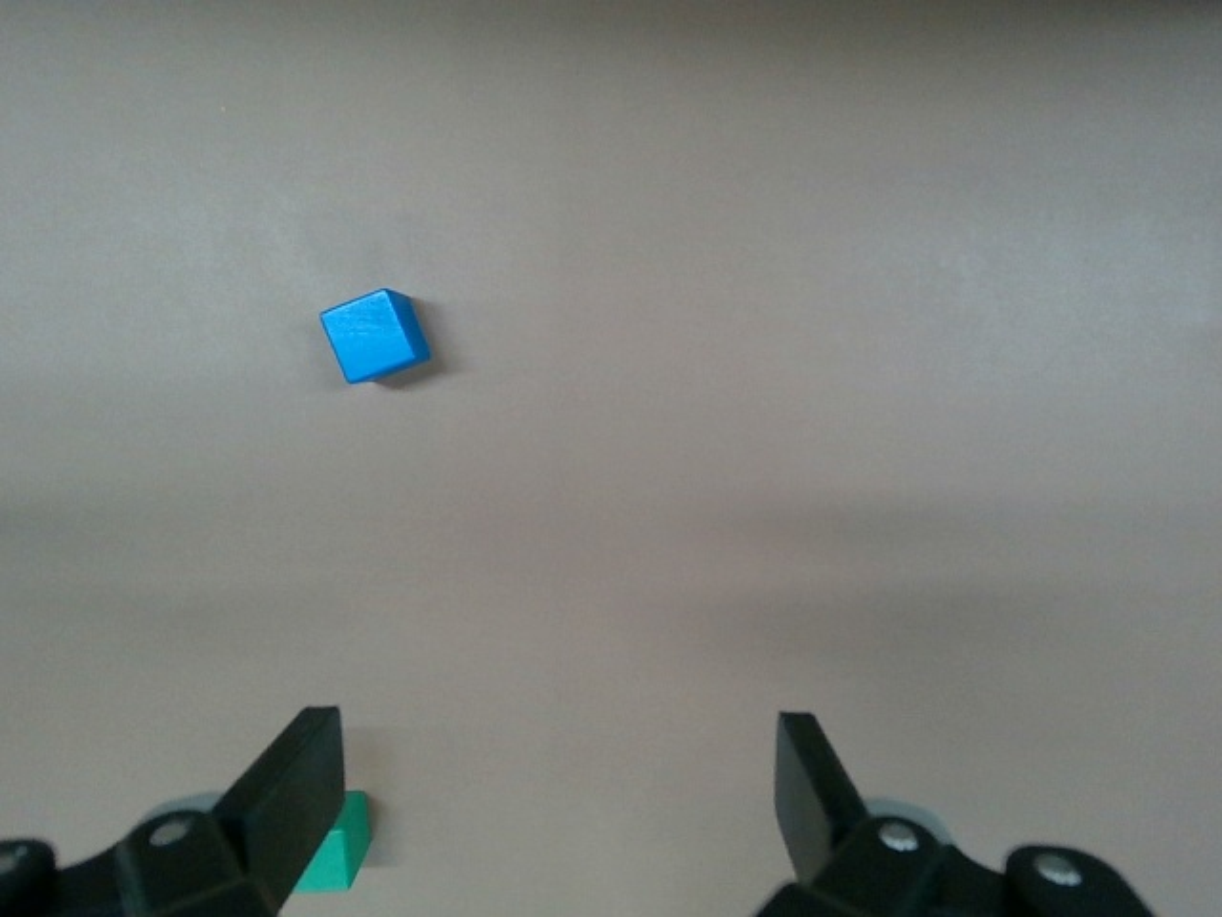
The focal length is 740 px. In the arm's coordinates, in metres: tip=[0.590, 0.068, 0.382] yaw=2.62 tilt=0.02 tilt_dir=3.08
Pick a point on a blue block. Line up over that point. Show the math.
Blue block: at (375, 333)
Going straight down, the gripper lands at: (586, 487)
Error right in the image ≈ -0.134 m
Error up in the image ≈ 0.110 m
Image right, in the arm's axes = (cos(yaw), sin(yaw)) = (cos(2.62), sin(2.62)) = (-0.867, 0.498)
Image up, in the arm's axes = (-sin(yaw), cos(yaw)) = (-0.498, -0.867)
Move = error right × image right + error up × image up = -0.134 × (-0.867, 0.498) + 0.110 × (-0.498, -0.867) = (0.061, -0.162) m
Target = tip + move = (0.590, 0.068) + (0.061, -0.162) = (0.651, -0.094) m
Distance to move = √(0.061² + (-0.162)²) = 0.173 m
Lined up before the move (within 0.02 m)? 0.173 ≥ 0.02, so no
